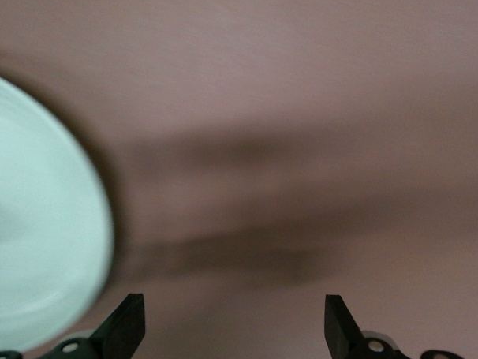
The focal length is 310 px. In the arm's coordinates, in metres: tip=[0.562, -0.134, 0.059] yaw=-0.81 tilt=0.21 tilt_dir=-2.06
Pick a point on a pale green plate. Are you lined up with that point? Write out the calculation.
Pale green plate: pixel (55, 210)
Spot straight below the gripper: (234, 244)
Offset right in the picture ≈ -0.120 m
Offset up in the picture ≈ 0.035 m
Picture right, in the arm's axes = (cos(yaw), sin(yaw)) = (cos(-0.81), sin(-0.81)) = (0.689, -0.724)
Picture up, in the arm's axes = (-sin(yaw), cos(yaw)) = (0.724, 0.689)
Move = offset right × picture right + offset up × picture up = -0.120 × (0.689, -0.724) + 0.035 × (0.724, 0.689) = (-0.057, 0.111) m
Goal = tip + move = (0.562, -0.134) + (-0.057, 0.111) = (0.505, -0.023) m
Length of the move = √((-0.057)² + 0.111²) = 0.125 m
Lined up (within 0.02 m)? 0.125 ≥ 0.02, so no
